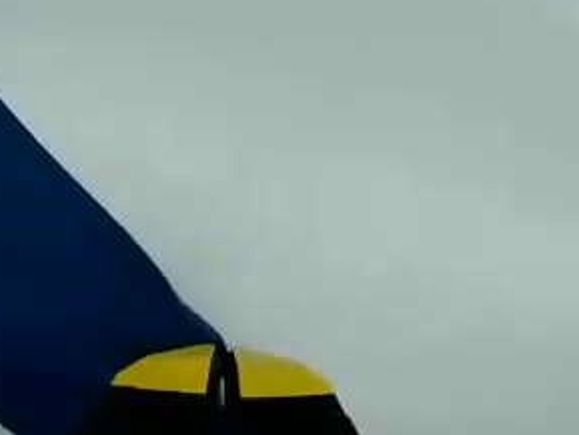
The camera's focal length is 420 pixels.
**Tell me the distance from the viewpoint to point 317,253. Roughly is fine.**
15 centimetres

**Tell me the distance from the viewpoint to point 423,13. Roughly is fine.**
19 centimetres

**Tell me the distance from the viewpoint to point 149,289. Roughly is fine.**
13 centimetres

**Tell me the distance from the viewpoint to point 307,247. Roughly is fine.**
15 centimetres

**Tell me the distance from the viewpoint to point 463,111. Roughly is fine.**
18 centimetres

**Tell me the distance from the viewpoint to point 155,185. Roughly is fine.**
14 centimetres

